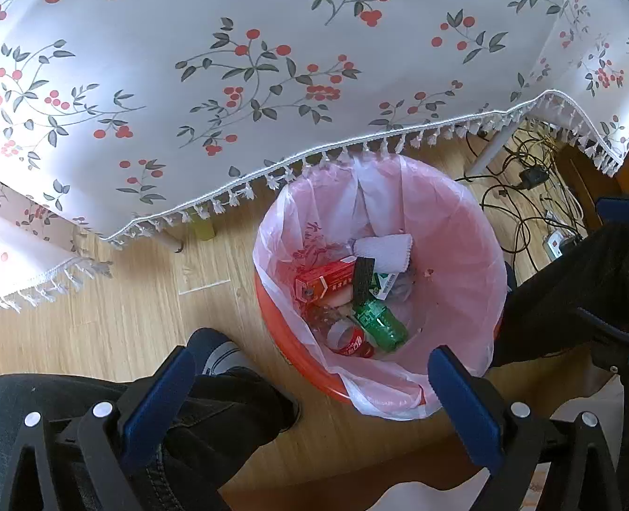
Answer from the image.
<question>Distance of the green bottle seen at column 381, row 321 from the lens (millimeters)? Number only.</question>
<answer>515</answer>
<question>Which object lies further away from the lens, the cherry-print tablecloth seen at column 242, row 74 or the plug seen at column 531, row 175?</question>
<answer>plug</answer>
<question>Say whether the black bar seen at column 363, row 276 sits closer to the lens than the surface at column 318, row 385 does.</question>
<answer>No</answer>
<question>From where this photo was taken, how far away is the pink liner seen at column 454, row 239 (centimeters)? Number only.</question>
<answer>37.7</answer>
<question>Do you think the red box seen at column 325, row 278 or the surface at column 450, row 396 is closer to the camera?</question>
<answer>surface at column 450, row 396</answer>
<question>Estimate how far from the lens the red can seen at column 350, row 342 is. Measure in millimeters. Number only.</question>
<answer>473</answer>
